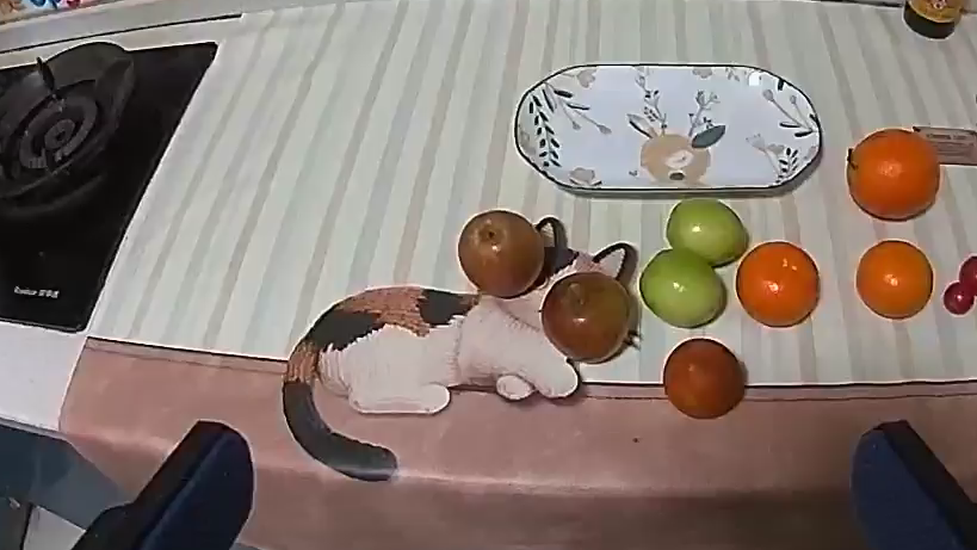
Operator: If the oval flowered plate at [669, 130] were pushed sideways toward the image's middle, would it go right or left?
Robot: left
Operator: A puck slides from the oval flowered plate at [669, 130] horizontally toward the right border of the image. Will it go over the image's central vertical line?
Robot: no
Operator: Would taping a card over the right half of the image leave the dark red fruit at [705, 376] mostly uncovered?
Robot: no
